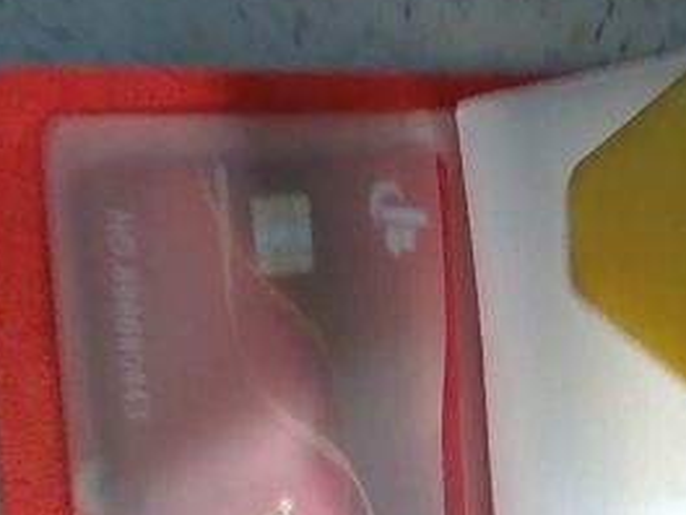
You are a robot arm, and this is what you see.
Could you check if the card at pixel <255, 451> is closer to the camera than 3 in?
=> no
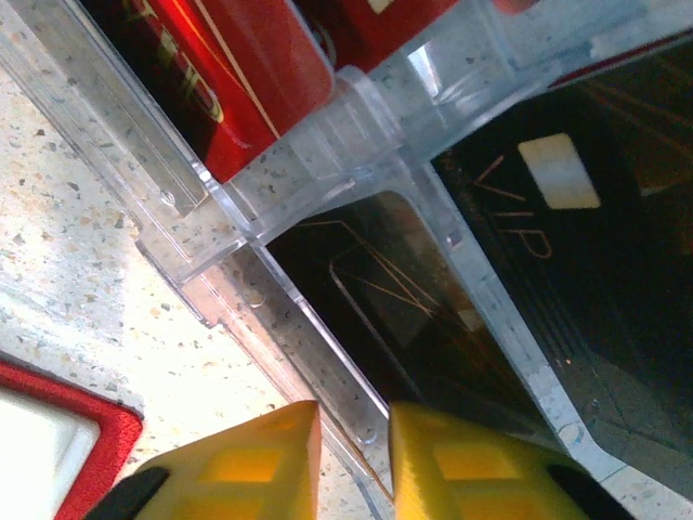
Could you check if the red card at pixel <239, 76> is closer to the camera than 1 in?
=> no
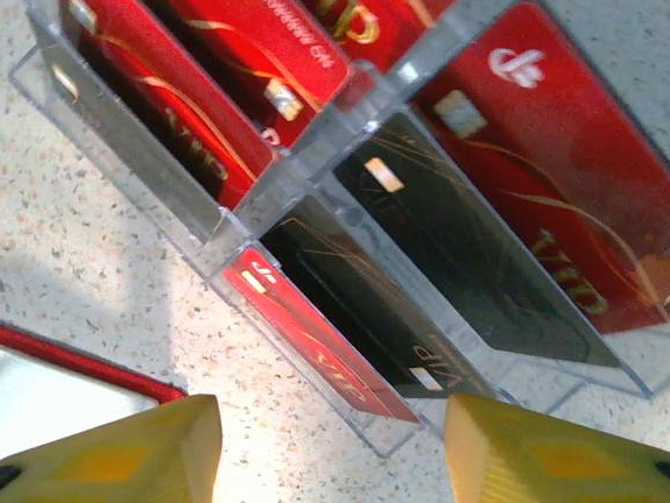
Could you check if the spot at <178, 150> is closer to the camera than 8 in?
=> yes
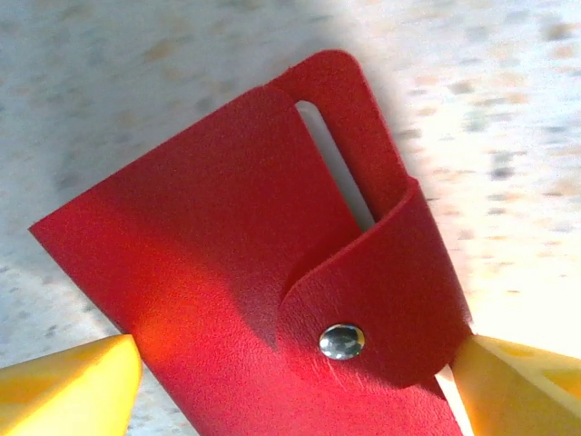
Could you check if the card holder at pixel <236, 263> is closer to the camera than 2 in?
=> no
